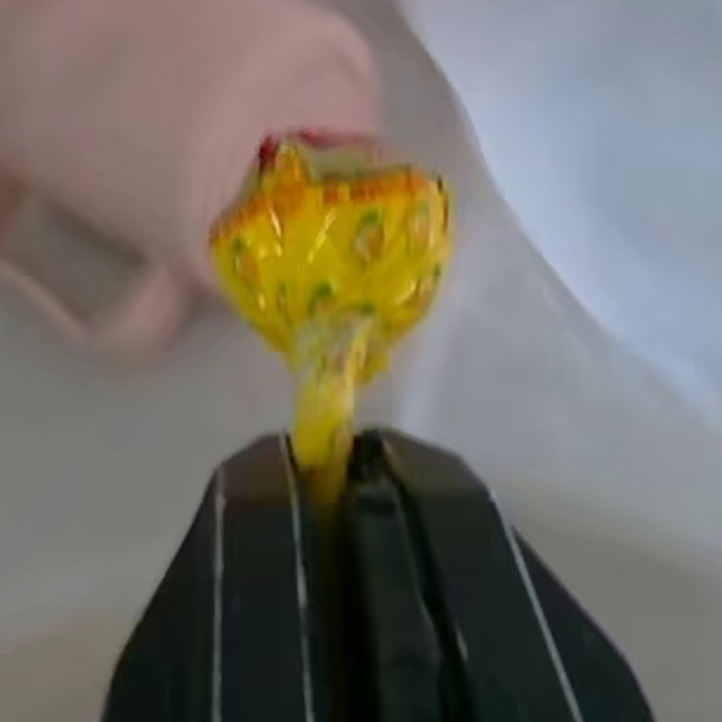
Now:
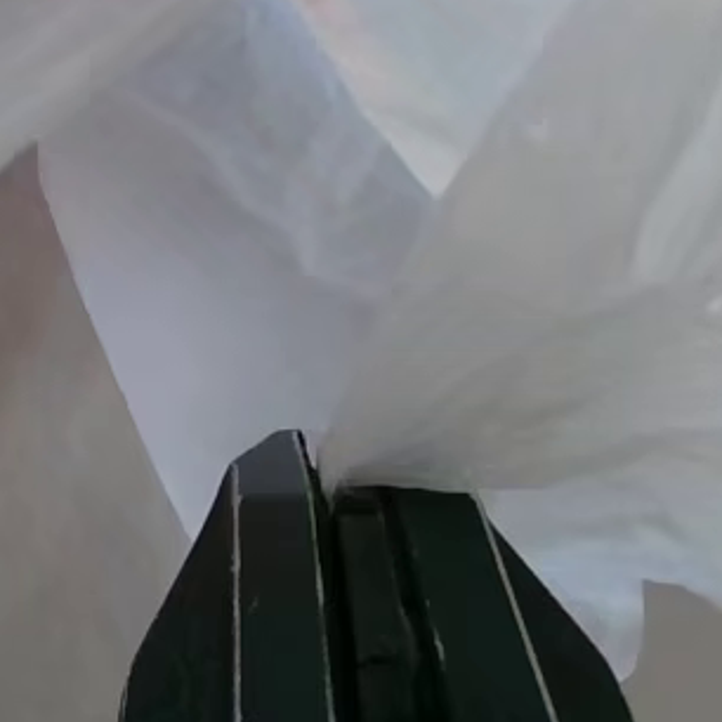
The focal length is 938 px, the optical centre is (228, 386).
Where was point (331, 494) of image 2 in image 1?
on the gripper
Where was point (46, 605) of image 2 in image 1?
hidden
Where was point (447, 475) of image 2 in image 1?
moved
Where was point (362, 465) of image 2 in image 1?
moved
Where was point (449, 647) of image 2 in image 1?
on the gripper
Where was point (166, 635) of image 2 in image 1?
on the gripper
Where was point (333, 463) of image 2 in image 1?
moved
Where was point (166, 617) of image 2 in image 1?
on the gripper
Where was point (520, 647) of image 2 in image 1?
on the gripper
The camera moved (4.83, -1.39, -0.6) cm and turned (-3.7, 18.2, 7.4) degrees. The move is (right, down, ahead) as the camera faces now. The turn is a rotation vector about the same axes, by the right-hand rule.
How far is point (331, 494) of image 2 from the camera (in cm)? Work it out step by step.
Match in image 1: it moves with the camera, so can't triangulate
Depth ≈ 7.7 cm
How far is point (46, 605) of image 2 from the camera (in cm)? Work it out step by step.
Match in image 1: hidden, so can't triangulate
Depth ≈ 20.2 cm
